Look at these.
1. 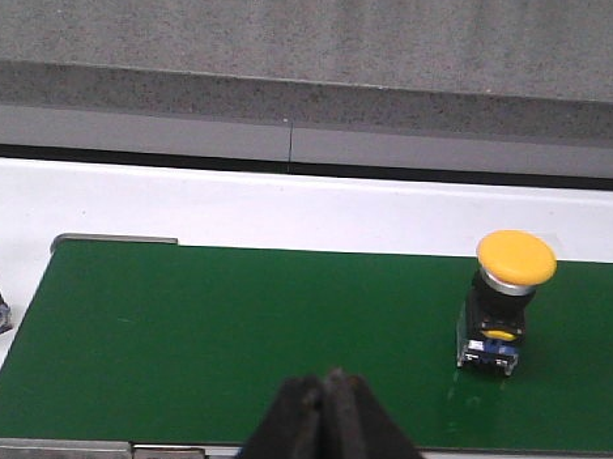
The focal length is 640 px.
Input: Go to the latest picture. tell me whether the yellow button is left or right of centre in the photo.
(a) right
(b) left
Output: (a)
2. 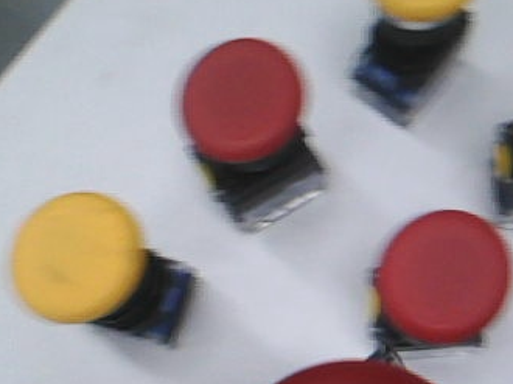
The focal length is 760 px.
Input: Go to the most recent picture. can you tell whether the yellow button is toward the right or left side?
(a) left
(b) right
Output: (a)
